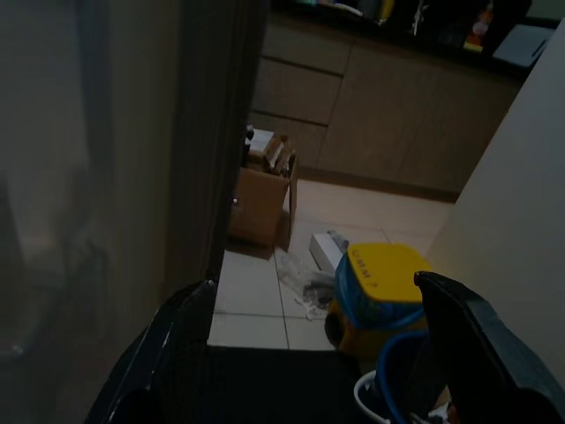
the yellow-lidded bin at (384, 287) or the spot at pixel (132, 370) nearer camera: the spot at pixel (132, 370)
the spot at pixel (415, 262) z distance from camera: 39.8 in
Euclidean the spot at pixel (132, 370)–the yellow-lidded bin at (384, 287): 35.6 in
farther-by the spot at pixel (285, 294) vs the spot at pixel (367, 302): 10.8 in
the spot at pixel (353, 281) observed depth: 37.7 in
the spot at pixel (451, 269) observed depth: 36.4 in
